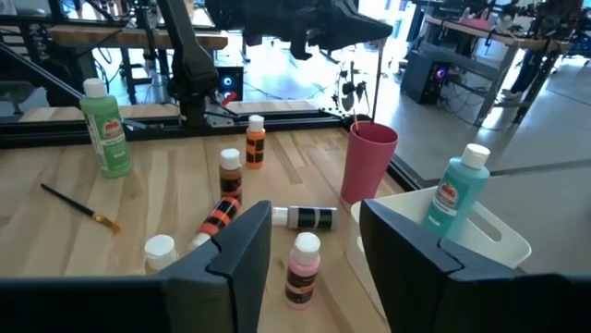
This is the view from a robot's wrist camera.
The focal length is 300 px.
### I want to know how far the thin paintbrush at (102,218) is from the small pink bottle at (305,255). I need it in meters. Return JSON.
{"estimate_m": 0.314}

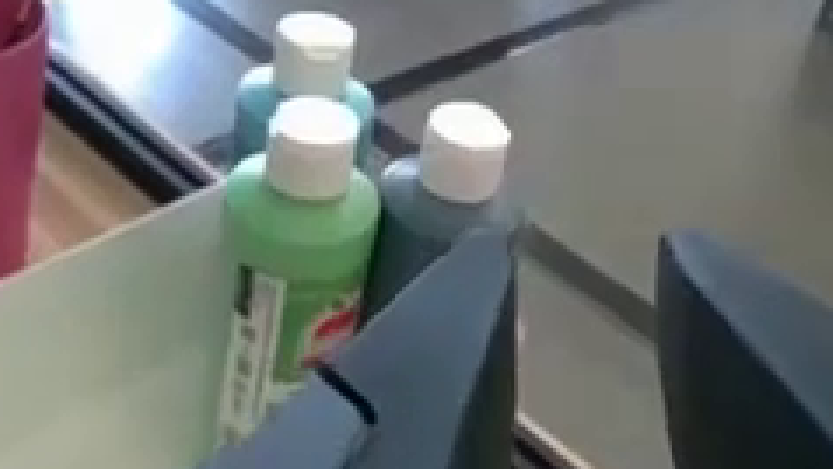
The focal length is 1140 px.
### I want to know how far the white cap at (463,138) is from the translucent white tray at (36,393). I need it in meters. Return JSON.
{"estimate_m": 0.190}

